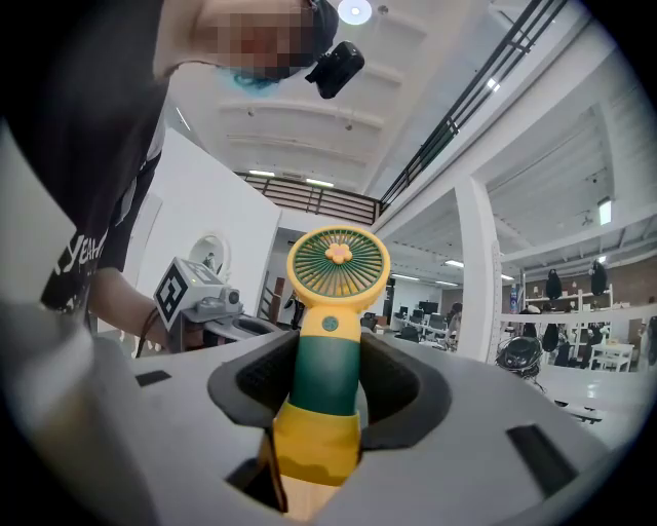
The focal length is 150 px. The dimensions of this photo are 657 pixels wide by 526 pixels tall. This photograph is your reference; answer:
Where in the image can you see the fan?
[334,270]

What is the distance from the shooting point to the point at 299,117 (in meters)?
4.12

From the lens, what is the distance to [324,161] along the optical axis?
5998mm

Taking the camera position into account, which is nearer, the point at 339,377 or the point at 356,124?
the point at 339,377

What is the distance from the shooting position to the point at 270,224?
5.826ft

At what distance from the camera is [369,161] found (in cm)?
535.5

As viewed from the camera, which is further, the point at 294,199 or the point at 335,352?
the point at 294,199

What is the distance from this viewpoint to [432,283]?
5.32 m

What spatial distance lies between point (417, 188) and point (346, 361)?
2317mm

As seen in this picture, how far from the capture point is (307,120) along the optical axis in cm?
421.5

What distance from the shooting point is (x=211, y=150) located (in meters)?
5.09

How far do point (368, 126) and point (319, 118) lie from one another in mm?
1602

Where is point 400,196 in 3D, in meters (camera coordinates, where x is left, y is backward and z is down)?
(-1.146, -2.239, -0.991)

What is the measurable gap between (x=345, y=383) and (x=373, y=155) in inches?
246.21

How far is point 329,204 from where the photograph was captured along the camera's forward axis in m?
3.77

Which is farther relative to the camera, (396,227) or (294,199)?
(294,199)

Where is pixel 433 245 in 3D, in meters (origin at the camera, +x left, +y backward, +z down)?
(-2.449, -3.214, -0.332)

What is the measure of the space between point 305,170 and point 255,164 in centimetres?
264.6
